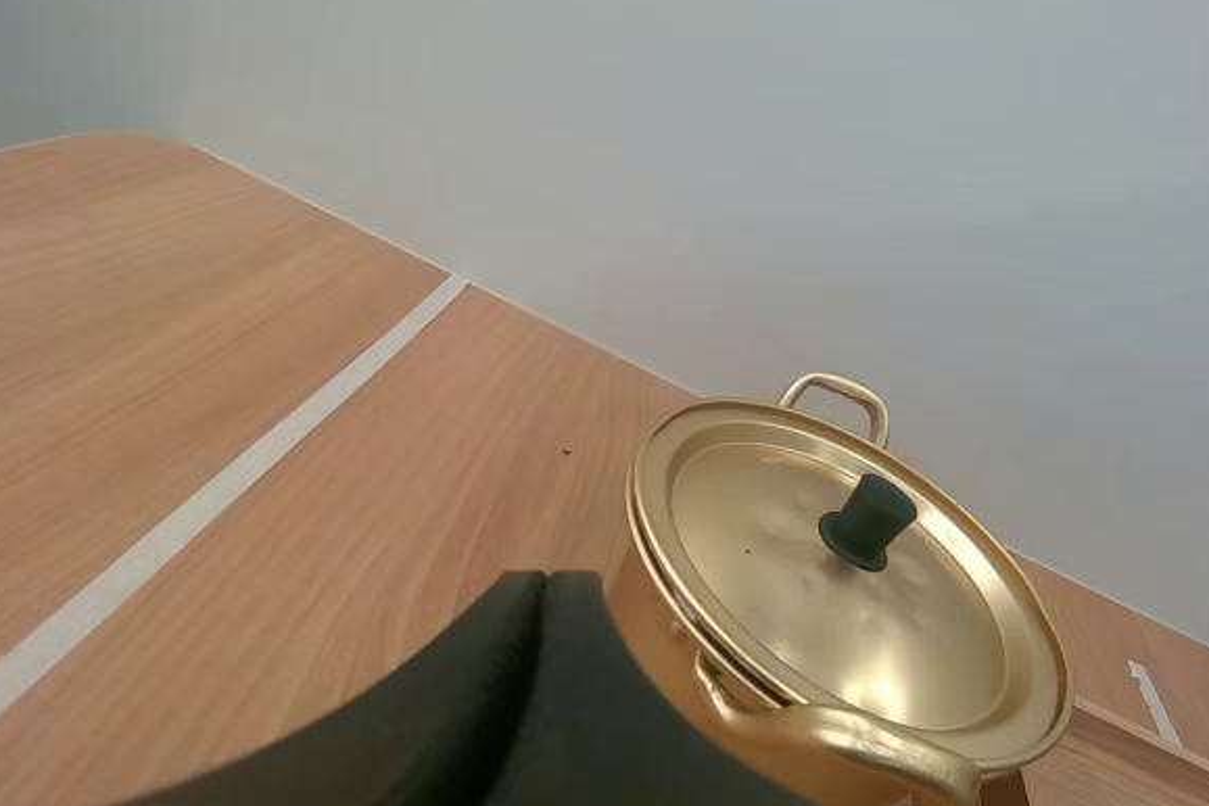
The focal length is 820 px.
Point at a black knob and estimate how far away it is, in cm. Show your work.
Location: (880, 510)
Opposite edges: (843, 556), (891, 482)
Apparent size = sqrt((891 - 843)^2 + (556 - 482)^2) = 88 px
True size ≈ 3.0 cm
Depth = focal length * true size / apparent size = 820 * 3.0 / 88 = 28.0 cm
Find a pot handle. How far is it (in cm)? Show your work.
Location: (852, 733)
Opposite edges: (699, 686), (978, 785)
Apparent size = sqrt((978 - 699)^2 + (785 - 686)^2) = 296 px
True size ≈ 7.7 cm
Depth = focal length * true size / apparent size = 820 * 7.7 / 296 = 21.3 cm
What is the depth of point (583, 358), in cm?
47.8
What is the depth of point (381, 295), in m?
0.438
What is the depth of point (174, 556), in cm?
25.9
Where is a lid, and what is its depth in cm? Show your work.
Location: (834, 577)
Opposite edges: (694, 405), (997, 770)
Apparent size = sqrt((997 - 694)^2 + (770 - 405)^2) = 474 px
True size ≈ 16.1 cm
Depth = focal length * true size / apparent size = 820 * 16.1 / 474 = 27.9 cm
